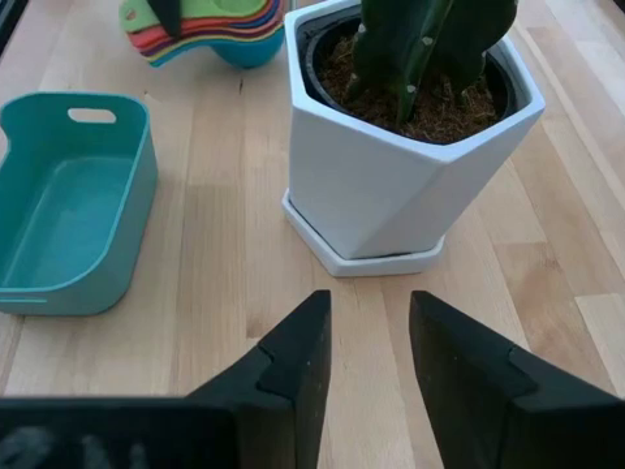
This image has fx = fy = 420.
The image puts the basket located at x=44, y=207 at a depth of 33 centimeters.
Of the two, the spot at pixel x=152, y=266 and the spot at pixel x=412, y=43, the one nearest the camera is the spot at pixel x=412, y=43.
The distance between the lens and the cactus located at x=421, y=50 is 18 centimeters.
